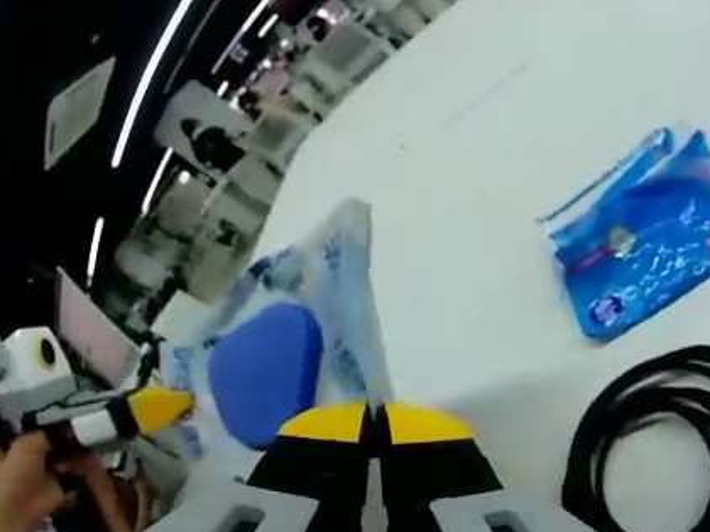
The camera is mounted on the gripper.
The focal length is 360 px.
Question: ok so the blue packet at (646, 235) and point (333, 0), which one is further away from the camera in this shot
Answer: point (333, 0)

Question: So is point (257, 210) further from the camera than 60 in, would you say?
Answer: yep

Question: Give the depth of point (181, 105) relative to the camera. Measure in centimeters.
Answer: about 424.5 cm

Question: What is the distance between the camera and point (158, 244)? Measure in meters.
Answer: about 4.565 m

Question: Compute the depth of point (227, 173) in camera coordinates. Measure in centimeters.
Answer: about 328.8 cm

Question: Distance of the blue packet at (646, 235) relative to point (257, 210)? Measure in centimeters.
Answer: about 400.7 cm

